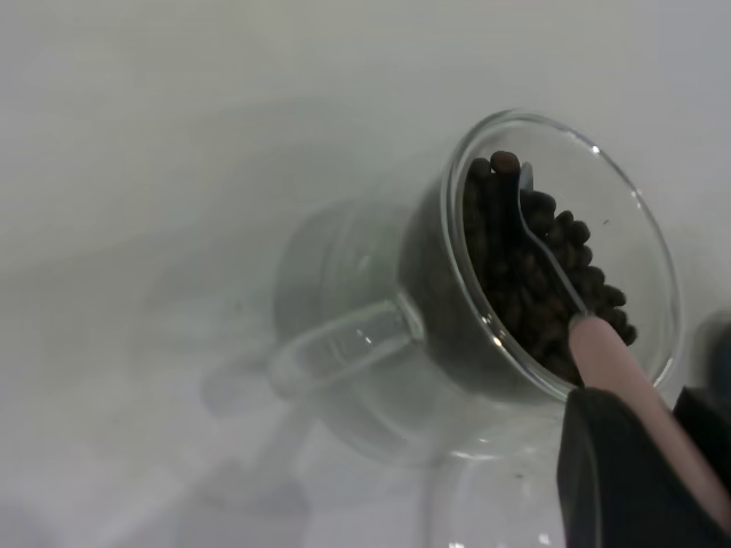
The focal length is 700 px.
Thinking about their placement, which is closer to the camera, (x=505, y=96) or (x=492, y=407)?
(x=492, y=407)

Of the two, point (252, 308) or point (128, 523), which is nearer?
point (128, 523)

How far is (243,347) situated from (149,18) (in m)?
0.12

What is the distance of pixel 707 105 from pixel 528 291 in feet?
1.02

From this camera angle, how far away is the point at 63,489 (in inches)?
6.98

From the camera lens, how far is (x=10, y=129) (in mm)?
204

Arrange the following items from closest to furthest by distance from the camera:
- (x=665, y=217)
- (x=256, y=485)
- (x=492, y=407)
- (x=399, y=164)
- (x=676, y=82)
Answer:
(x=256, y=485) → (x=492, y=407) → (x=399, y=164) → (x=665, y=217) → (x=676, y=82)

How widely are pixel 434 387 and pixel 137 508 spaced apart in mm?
105

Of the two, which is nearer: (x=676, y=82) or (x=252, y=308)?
(x=252, y=308)

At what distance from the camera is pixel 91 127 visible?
21.8cm

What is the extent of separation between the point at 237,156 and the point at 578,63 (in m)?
0.22

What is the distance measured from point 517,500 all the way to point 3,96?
0.21m

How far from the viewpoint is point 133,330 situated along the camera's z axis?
0.20 meters

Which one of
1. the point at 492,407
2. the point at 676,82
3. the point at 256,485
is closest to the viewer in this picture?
the point at 256,485

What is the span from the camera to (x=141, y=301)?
0.21 meters

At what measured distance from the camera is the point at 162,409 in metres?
0.20

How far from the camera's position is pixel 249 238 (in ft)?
0.76

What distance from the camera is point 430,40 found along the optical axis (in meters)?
0.32

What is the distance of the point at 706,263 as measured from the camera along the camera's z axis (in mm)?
369

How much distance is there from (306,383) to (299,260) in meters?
0.04

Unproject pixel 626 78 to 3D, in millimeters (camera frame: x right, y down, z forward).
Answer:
(140, -114, 392)

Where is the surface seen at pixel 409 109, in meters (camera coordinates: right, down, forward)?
(0.015, -0.073, 0.295)

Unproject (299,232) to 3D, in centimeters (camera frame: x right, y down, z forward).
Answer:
(-2.6, -1.7, 24.4)
